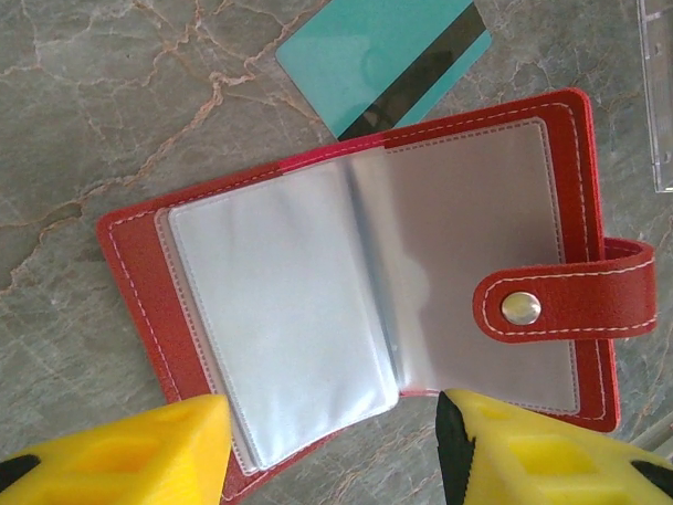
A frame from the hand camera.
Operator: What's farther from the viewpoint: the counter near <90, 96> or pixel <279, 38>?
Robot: pixel <279, 38>
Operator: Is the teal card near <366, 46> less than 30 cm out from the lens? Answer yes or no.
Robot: Yes.
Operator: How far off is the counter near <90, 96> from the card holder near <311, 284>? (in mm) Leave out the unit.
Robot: 84
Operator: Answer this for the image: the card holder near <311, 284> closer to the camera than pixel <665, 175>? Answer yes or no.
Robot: Yes.
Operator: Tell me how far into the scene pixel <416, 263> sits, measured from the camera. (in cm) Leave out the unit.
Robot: 15.0
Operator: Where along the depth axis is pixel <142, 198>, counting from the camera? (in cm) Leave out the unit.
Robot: 12.6
